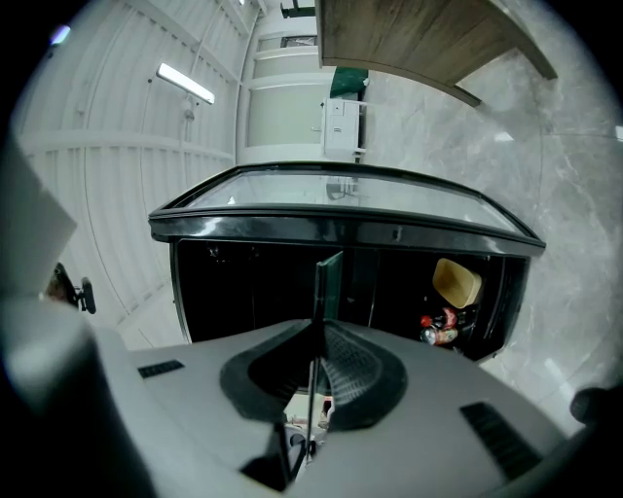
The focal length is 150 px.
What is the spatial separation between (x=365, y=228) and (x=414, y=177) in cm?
41.7

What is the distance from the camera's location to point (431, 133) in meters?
0.692

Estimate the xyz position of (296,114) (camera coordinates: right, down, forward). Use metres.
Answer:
(-0.417, -2.752, 2.374)

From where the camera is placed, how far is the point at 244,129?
2498mm

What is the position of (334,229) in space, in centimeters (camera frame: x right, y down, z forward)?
(2.2, -2.4, 17.9)

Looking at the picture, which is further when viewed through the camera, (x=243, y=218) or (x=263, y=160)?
(x=263, y=160)

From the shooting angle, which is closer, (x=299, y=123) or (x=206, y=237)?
(x=206, y=237)

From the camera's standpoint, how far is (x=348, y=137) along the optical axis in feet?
7.150

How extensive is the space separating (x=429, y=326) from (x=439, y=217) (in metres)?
0.355

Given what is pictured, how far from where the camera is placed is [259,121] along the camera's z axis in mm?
2453

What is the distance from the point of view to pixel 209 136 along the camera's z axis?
1934 millimetres

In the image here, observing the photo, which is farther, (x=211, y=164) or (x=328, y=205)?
(x=211, y=164)

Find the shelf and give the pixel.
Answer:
[327,283]

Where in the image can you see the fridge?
(243, 283)

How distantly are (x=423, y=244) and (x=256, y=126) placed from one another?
12.428 feet

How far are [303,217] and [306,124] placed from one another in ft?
11.013

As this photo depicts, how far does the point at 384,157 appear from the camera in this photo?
1.511 metres

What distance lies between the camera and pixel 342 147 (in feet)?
7.446

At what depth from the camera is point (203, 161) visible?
201.2 centimetres
